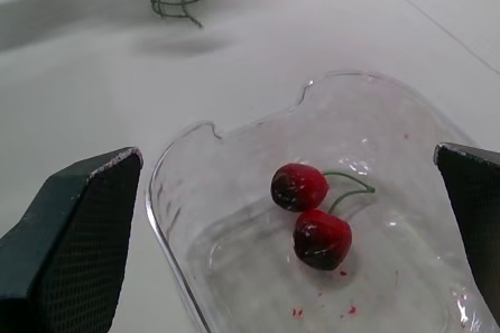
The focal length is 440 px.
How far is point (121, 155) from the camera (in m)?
0.091
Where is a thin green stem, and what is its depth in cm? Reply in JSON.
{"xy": [370, 191], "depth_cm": 26.9}
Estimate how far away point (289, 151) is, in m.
0.292
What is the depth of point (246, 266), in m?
0.239
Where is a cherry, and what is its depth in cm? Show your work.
Pixel: (298, 188)
Endpoints: (271, 187), (327, 187)
Span in the image = 327 - 271 = 56 px
True span ≈ 3.1 cm
Depth = focal length * true span / span in the image = 440 * 3.1 / 56 = 24.4 cm
